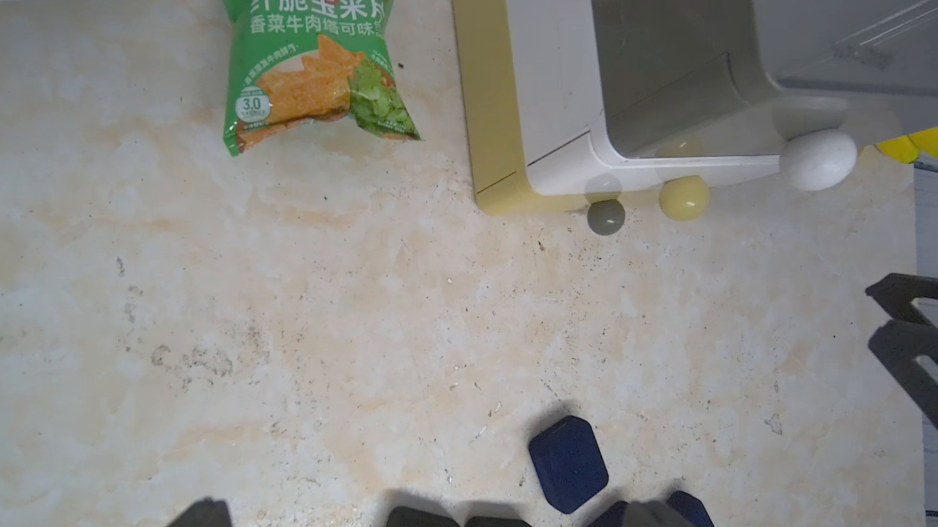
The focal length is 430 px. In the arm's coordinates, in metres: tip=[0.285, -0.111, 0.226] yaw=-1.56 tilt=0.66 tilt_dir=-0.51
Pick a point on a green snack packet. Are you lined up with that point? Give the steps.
Green snack packet: at (308, 7)
Where the gripper would land if lowered vertically: (303, 376)
Gap right in the image ≈ -0.008 m
Gap up in the image ≈ 0.214 m
Image right, in the arm's axes = (cos(yaw), sin(yaw)) = (cos(-1.56), sin(-1.56)) = (0.011, -1.000)
Image up, in the arm's axes = (-sin(yaw), cos(yaw)) = (1.000, 0.011)
Move = gap right × image right + gap up × image up = -0.008 × (0.011, -1.000) + 0.214 × (1.000, 0.011) = (0.214, 0.010) m
Target = tip + move = (0.285, -0.111) + (0.214, 0.010) = (0.499, -0.101) m
Distance to move = √(0.214² + 0.010²) = 0.214 m
Lined up (within 0.02 m)? 0.214 ≥ 0.02, so no
